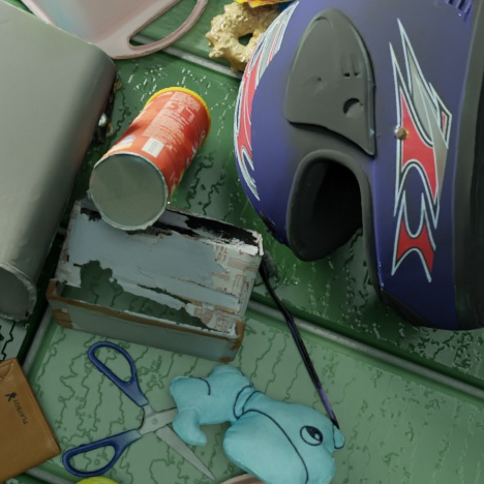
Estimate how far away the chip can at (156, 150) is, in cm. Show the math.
Edge pixels: (187, 88), (109, 224)
Real size across the view ≈ 14.4 cm
Size in the image = √((187 − 109)² + (224 − 88)²) = 157 px
Focal length ≈ 950 px
Depth = focal length × real size ÷ size in the image = 950 × 14.4 ÷ 157 = 87.1 cm
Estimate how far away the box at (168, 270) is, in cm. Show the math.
Edge pixels: (60, 252), (250, 297)
Real size across the view ≈ 18.0 cm
Size in the image = √((250 − 60)² + (297 − 252)²) = 195 px
Depth = focal length × real size ÷ size in the image = 950 × 18.0 ÷ 195 = 87.7 cm
